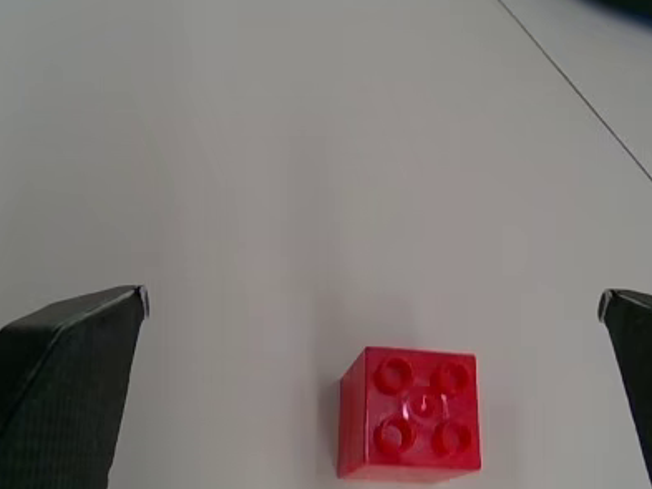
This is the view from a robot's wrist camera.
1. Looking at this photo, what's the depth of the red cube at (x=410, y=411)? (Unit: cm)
16.6 centimetres
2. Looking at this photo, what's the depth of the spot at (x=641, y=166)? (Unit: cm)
28.0 centimetres
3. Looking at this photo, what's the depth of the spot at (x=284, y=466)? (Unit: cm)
18.8 centimetres
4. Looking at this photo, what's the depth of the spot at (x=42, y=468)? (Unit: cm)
6.6 centimetres
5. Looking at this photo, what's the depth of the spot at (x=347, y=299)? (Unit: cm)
21.6 centimetres
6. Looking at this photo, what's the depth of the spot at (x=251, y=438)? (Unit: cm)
18.9 centimetres
